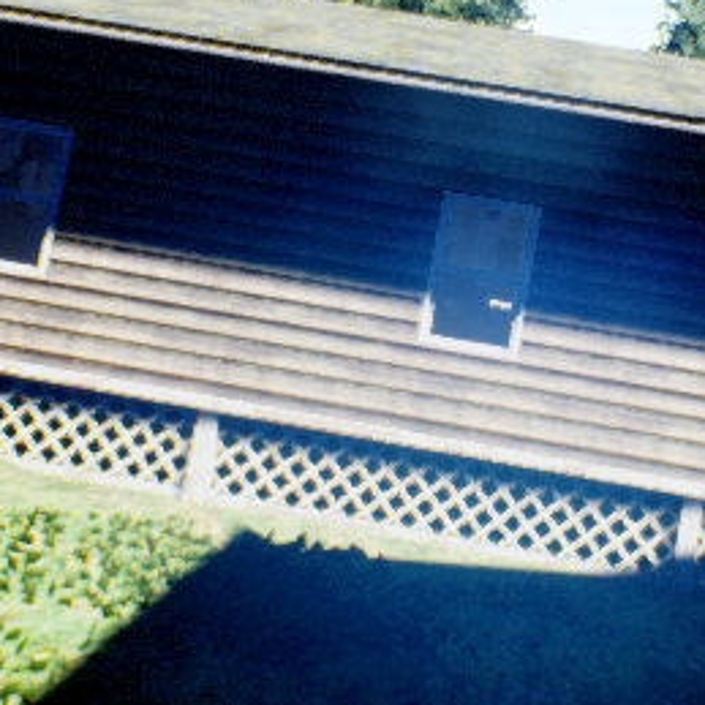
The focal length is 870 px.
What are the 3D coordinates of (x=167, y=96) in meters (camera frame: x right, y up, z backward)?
(-1.91, 2.76, -9.47)

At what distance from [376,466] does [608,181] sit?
209 inches

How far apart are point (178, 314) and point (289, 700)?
19.1 feet

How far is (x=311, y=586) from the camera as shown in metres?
5.67

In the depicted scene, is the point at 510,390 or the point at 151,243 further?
the point at 151,243

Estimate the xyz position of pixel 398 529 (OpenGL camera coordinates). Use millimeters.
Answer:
(551, -1732, -9384)

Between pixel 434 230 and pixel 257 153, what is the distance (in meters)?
2.04

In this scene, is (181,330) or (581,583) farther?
(181,330)

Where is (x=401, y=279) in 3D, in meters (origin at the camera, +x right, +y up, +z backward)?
(0.54, 0.79, -9.10)

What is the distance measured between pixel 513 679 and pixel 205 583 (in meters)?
1.81

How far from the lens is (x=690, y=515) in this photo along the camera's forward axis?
866cm

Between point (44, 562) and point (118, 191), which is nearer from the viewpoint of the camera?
point (44, 562)

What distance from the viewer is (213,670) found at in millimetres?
4573

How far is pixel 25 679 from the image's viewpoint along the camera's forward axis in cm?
423

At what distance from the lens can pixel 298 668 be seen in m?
4.67

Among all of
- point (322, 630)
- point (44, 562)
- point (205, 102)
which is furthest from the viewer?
point (205, 102)

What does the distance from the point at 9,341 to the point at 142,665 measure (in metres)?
6.25

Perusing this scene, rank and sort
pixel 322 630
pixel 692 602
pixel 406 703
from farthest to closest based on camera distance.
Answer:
pixel 692 602 > pixel 322 630 > pixel 406 703

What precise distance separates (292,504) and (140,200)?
3.62m

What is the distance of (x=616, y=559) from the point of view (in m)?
9.49

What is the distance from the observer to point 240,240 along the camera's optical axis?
30.9 ft

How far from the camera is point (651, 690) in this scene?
4.78m

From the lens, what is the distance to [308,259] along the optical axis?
366 inches
